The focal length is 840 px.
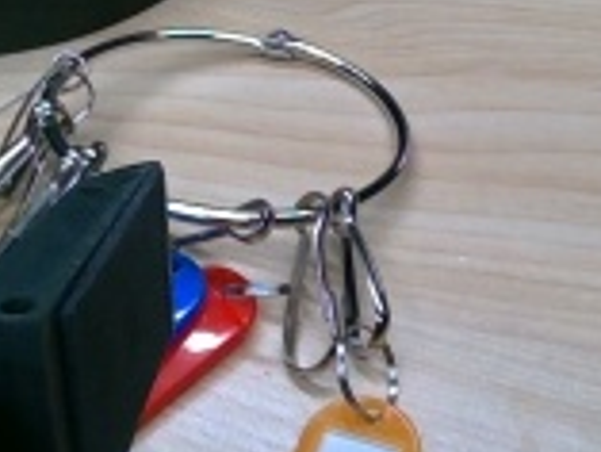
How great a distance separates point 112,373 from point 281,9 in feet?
0.630

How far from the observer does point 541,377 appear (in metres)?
0.160

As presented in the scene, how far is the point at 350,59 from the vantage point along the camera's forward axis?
23.5 centimetres

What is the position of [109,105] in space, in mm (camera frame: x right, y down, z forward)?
(-51, -33, 227)

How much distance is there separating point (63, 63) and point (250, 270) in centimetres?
7.4

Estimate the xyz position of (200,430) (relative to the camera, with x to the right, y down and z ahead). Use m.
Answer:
(-0.018, 0.038, 0.158)

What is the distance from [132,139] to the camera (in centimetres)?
21.6

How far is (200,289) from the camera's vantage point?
0.169m

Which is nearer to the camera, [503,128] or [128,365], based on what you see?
[128,365]

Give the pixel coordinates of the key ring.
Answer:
(308, 143)

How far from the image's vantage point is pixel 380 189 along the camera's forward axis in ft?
0.610

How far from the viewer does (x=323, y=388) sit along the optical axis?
16.2 centimetres

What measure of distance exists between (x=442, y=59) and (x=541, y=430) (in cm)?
11.7

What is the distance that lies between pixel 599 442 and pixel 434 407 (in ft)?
0.100

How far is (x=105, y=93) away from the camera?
23.1cm

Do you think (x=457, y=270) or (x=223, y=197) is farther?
(x=223, y=197)

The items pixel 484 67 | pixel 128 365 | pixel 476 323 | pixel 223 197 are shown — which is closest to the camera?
pixel 128 365

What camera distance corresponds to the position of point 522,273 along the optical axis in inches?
6.99
